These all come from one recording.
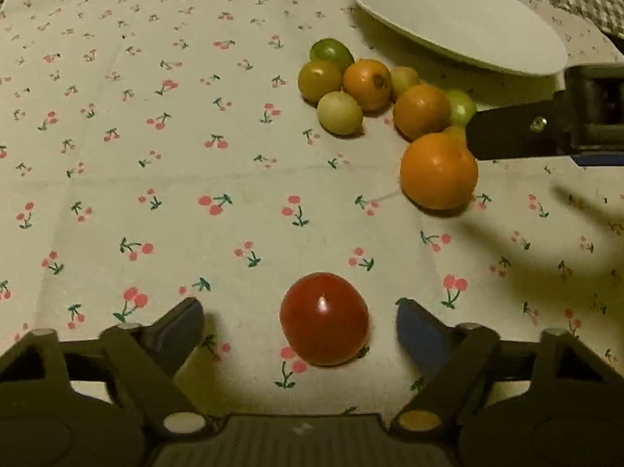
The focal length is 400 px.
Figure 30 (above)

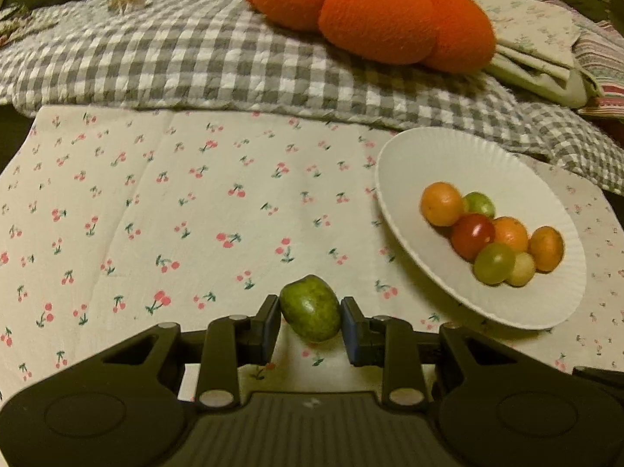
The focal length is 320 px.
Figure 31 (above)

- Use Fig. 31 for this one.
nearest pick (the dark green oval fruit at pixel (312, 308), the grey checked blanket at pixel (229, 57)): the dark green oval fruit
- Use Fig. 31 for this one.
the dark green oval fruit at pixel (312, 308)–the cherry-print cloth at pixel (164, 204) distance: 0.149 meters
